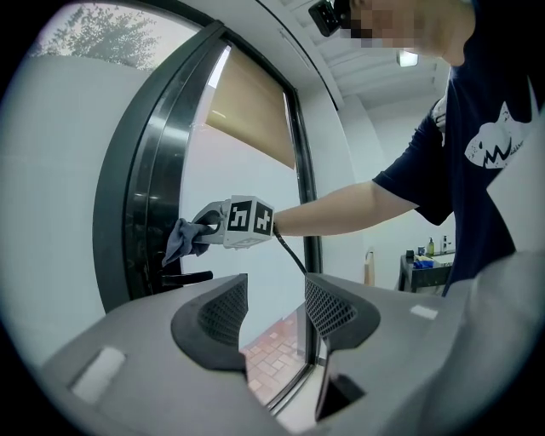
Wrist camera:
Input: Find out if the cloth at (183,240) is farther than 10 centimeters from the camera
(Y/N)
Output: Y
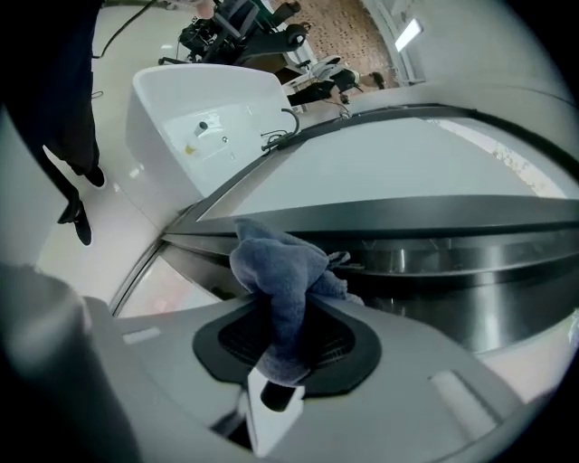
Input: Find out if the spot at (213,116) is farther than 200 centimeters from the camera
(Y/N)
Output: N
